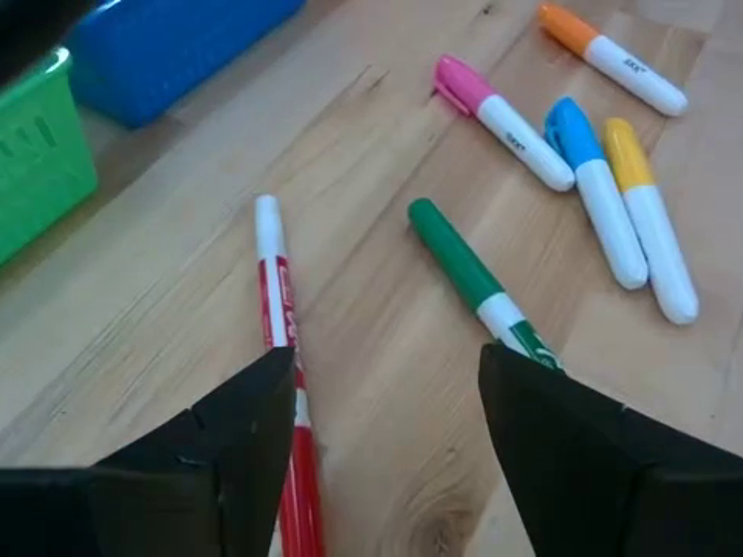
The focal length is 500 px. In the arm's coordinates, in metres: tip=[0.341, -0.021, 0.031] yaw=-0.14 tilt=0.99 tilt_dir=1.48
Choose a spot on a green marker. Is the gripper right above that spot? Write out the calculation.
Green marker: pixel (466, 282)
Spot straight below the gripper: (394, 435)
Gap right in the picture ~ 0.025 m
Gap up in the picture ~ 0.045 m
Picture right, in the arm's axes = (cos(yaw), sin(yaw)) = (cos(-0.14), sin(-0.14)) = (0.990, -0.140)
Picture up, in the arm's axes = (-sin(yaw), cos(yaw)) = (0.140, 0.990)
Move = gap right * picture right + gap up * picture up = 0.025 * (0.990, -0.140) + 0.045 * (0.140, 0.990) = (0.031, 0.041) m
Goal = tip + move = (0.341, -0.021) + (0.031, 0.041) = (0.372, 0.020) m
Distance to move = sqrt(0.031**2 + 0.041**2) = 0.051 m
Lined up (within 0.02 m)? 0.051 >= 0.02, so no
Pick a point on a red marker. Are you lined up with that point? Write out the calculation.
Red marker: pixel (270, 294)
Spot straight below the gripper: (394, 435)
Gap right in the picture ~ -0.037 m
Gap up in the picture ~ 0.042 m
Picture right, in the arm's axes = (cos(yaw), sin(yaw)) = (cos(-0.14), sin(-0.14)) = (0.990, -0.140)
Picture up, in the arm's axes = (-sin(yaw), cos(yaw)) = (0.140, 0.990)
Move = gap right * picture right + gap up * picture up = -0.037 * (0.990, -0.140) + 0.042 * (0.140, 0.990) = (-0.031, 0.047) m
Goal = tip + move = (0.341, -0.021) + (-0.031, 0.047) = (0.310, 0.026) m
Distance to move = sqrt((-0.031)**2 + 0.047**2) = 0.056 m
Lined up (within 0.02 m)? 0.056 >= 0.02, so no
